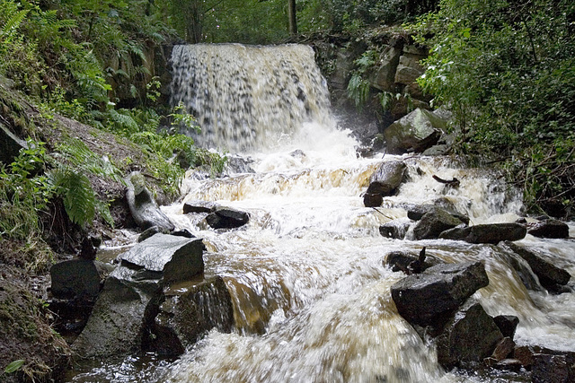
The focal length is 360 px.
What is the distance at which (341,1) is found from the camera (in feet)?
50.8

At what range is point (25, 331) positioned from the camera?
2.26 m

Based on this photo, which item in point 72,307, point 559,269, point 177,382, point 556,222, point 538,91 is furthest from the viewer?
point 538,91

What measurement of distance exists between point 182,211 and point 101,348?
388 cm

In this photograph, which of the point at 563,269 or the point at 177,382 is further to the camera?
the point at 563,269

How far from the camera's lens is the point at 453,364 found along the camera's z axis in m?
2.57

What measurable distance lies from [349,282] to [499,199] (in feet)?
15.0

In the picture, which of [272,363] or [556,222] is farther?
[556,222]

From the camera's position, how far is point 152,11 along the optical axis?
53.2 ft

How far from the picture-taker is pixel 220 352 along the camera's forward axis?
270 cm

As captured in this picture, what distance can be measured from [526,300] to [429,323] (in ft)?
4.75

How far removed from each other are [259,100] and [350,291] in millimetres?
10834

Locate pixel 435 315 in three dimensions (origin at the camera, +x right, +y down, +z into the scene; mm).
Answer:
(1140, 956, 2779)

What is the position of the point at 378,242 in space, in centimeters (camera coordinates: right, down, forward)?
(127, 71, 501)

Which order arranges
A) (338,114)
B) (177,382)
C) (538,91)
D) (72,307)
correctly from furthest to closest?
(338,114) > (538,91) > (72,307) > (177,382)

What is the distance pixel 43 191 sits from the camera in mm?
3367

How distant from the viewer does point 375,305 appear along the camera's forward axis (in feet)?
10.3

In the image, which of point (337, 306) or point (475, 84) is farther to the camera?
point (475, 84)

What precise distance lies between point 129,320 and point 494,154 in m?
7.54

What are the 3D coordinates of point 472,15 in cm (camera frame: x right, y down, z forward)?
(380, -362, 742)

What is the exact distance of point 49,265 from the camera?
3.23 m

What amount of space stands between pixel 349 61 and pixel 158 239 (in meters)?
12.9

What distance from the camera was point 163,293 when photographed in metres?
2.89
